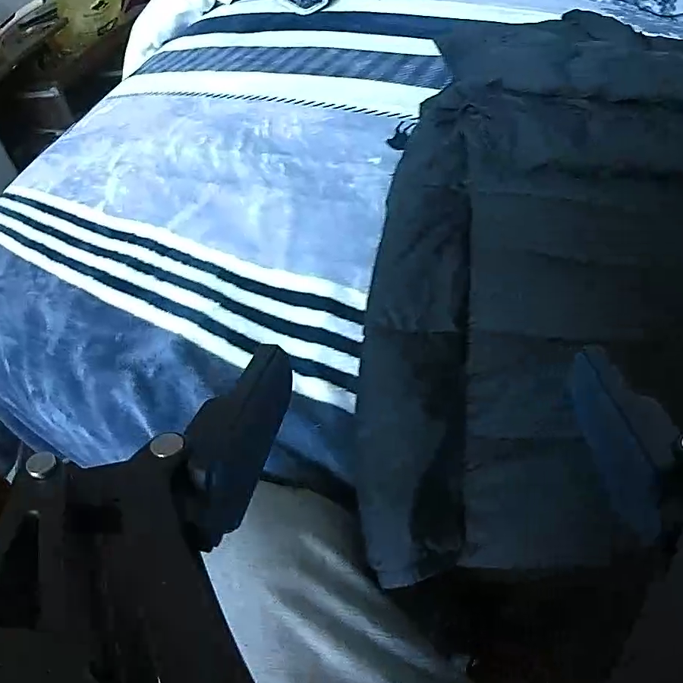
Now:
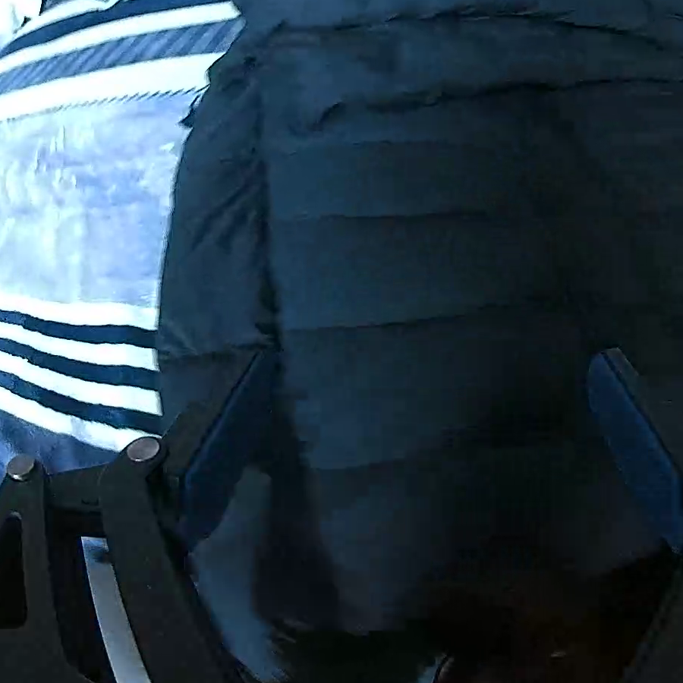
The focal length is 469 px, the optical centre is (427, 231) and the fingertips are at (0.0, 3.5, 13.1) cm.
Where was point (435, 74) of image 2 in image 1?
[619, 153]
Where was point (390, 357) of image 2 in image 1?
[553, 363]
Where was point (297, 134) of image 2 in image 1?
[501, 179]
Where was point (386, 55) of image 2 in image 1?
[581, 128]
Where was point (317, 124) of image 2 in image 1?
[519, 174]
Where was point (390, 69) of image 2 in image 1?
[584, 141]
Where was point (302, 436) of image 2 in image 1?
[470, 408]
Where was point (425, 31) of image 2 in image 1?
[612, 112]
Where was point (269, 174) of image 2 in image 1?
[473, 205]
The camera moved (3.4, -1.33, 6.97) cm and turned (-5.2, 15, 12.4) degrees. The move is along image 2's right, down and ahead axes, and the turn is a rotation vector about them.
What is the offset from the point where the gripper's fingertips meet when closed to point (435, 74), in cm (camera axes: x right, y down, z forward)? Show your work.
Same point in image 1: (619, 153)
Lens distortion: too large to triangulate
Depth by eye ≈ 30.2 cm
Right of the camera ≈ 0.5 cm
Down from the camera ≈ -10.5 cm
Offset = (right, down, depth) − fingertips = (0.5, -10.5, 30.2) − (0.0, 3.5, 13.1) = (0.5, -14.0, 17.1) cm
Between the fingers? no
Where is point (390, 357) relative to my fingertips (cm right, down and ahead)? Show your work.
Same point in image 1: (553, 363)
Lens distortion: too large to triangulate
Depth by eye ≈ 20.3 cm
Right of the camera ≈ -1.7 cm
Down from the camera ≈ 5.6 cm
Offset = (right, down, depth) − fingertips = (-1.7, 5.6, 20.3) − (0.0, 3.5, 13.1) = (-1.7, 2.1, 7.2) cm
Between the fingers? no
